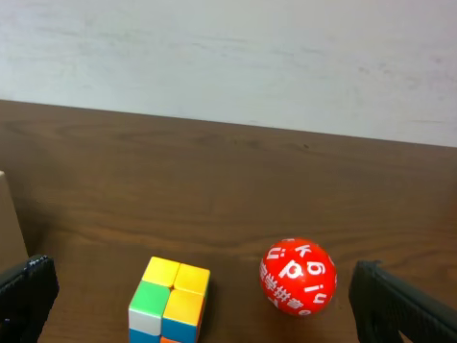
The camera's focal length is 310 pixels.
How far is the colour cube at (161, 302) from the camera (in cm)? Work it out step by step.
True size ≈ 4.9 cm
Opposite edges: (134, 297), (202, 311)
Size in the image = √((202 - 134)² + (311 - 297)²) = 69 px
Distance from the camera = focal length × true size / size in the image = 310 × 4.9 / 69 = 22.0 cm
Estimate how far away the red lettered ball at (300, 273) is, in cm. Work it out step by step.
True size ≈ 6.0 cm
Opposite edges: (272, 302), (324, 250)
Size in the image = √((324 - 272)² + (302 - 250)²) = 74 px
Distance from the camera = focal length × true size / size in the image = 310 × 6.0 / 74 = 25.1 cm
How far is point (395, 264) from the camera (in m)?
0.34
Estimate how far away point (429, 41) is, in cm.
52.3
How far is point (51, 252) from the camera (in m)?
0.31
